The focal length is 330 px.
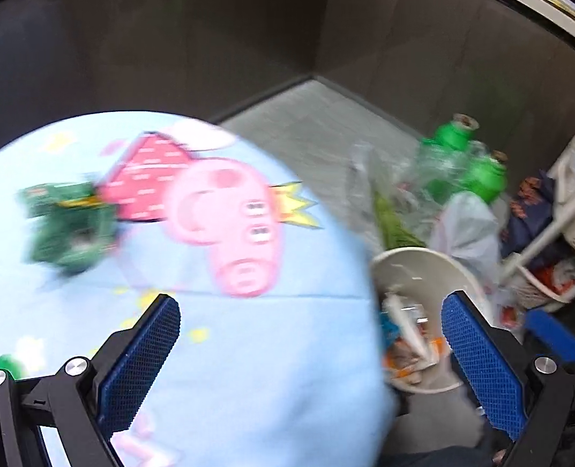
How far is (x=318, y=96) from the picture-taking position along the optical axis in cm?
141.5

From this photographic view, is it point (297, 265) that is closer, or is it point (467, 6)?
point (297, 265)

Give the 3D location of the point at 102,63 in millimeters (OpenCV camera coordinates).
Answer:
(-494, -426, 673)

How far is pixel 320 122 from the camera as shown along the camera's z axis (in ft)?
4.289

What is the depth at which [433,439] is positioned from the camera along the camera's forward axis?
66.8 centimetres

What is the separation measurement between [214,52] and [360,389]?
3.460 ft

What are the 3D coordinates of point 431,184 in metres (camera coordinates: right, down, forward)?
(0.410, -0.136, 0.869)

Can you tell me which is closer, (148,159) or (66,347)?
(66,347)

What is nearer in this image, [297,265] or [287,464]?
[287,464]

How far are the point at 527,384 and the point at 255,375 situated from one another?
196mm

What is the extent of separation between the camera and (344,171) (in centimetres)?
116.0

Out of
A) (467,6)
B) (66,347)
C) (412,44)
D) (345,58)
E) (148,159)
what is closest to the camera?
(66,347)

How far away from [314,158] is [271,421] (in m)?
1.057

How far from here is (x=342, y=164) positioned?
117.5 cm

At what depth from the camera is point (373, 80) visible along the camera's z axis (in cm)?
126.2

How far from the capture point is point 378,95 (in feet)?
4.260

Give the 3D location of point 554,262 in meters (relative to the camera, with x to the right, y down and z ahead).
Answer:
(0.754, 0.099, 0.707)

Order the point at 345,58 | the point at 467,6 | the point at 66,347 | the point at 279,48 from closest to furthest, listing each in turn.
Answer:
the point at 66,347
the point at 467,6
the point at 279,48
the point at 345,58

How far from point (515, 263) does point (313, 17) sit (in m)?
1.199

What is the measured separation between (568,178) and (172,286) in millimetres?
939

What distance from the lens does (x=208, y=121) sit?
1.170m

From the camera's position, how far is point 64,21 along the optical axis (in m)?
0.506

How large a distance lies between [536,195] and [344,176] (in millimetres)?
657
